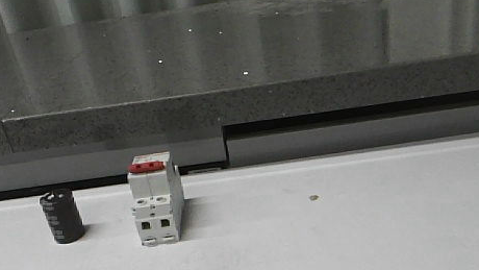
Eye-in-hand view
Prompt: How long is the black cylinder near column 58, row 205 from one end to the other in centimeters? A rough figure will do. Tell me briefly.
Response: Measured end to end, the black cylinder near column 58, row 205 is approximately 5 cm.

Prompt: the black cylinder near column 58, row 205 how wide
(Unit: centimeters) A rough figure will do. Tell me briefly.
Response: The black cylinder near column 58, row 205 measures 3 cm across.

